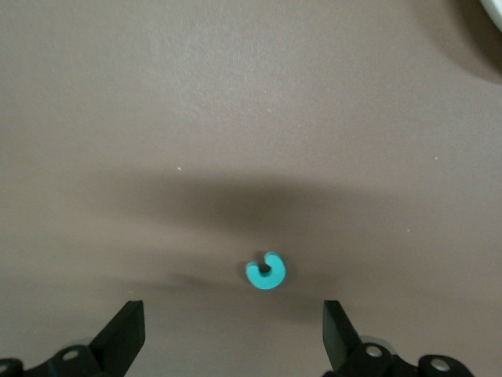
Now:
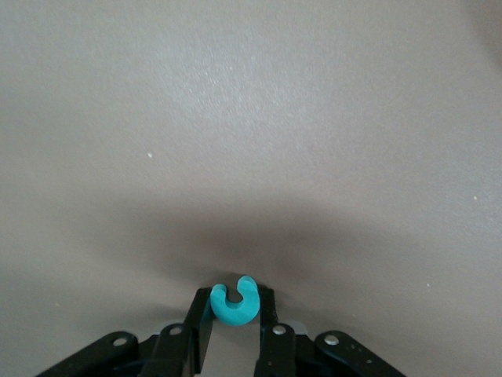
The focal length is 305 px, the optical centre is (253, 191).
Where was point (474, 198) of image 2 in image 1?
[436, 158]
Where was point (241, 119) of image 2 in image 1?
[244, 127]
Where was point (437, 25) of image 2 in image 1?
[388, 25]
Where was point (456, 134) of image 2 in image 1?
[415, 110]
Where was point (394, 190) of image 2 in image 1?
[372, 162]
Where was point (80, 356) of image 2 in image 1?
on the gripper
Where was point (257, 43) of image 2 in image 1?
[247, 64]
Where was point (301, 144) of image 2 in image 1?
[294, 139]
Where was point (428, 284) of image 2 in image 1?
[408, 230]
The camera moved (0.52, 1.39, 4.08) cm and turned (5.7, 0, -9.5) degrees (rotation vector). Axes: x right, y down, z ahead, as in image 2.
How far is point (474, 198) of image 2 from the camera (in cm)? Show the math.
In image 1: (436, 158)
Lens distortion: small
Corrected for the turn = (436, 158) rotated by (-5.7, 0, 9.5) degrees = (436, 219)
Parallax in x = 436 - 474 = -38 px
Pixels from centre = 436 - 253 = 183 px
Depth = (focal length * move right - pixels from centre * move ahead) / parallax = (305 * 0.52 - 183 * 4.08) / (-38) = (158.6 - 746.64) / (-38) = -588.04 / (-38) = 15.5 cm
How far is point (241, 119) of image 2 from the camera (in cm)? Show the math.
In image 1: (244, 127)
Lens distortion: small
Corrected for the turn = (244, 127) rotated by (-5.7, 0, 9.5) degrees = (252, 157)
Parallax in y = 157 - 119 = 38 px
Pixels from centre = 157 - 191 = -34 px
Depth = (focal length * move down - pixels from centre * move ahead) / parallax = (305 * 1.39 - (-34) * 4.08) / 38 = (423.95 - (-138.72)) / 38 = 562.67 / 38 = 14.8 cm
